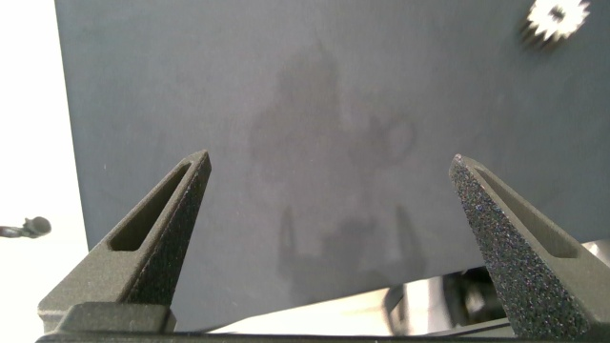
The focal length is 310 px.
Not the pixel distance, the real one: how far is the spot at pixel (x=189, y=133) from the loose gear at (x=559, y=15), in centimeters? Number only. 36.6
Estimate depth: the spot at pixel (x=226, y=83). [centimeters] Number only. 33.1
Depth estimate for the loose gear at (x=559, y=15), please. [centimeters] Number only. 27.1
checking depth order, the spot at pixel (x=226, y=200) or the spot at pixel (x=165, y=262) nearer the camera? spot at pixel (x=165, y=262)
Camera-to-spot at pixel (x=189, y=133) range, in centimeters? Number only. 33.0
